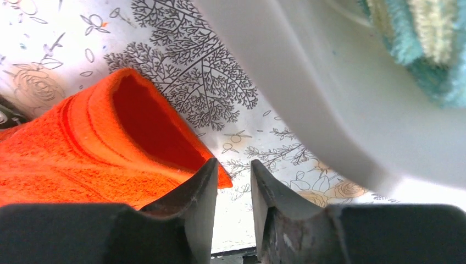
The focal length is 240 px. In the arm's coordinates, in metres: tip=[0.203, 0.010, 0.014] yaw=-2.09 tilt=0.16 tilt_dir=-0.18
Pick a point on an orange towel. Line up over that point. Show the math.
Orange towel: at (110, 149)
Where the gripper would land: (235, 146)
Offset right in the picture ≈ -0.059 m
Offset up in the picture ≈ 0.031 m
Picture right, in the arm's axes = (cos(yaw), sin(yaw)) = (cos(-2.09), sin(-2.09)) = (-0.496, -0.868)
Picture up, in the arm's axes = (-sin(yaw), cos(yaw)) = (0.868, -0.496)
Move = offset right × picture right + offset up × picture up = -0.059 × (-0.496, -0.868) + 0.031 × (0.868, -0.496) = (0.056, 0.036) m
Target = tip + move = (0.203, 0.010) + (0.056, 0.036) = (0.259, 0.046) m
Length of the move = √(0.056² + 0.036²) = 0.067 m
Lined up already (within 0.02 m)? 0.067 ≥ 0.02, so no
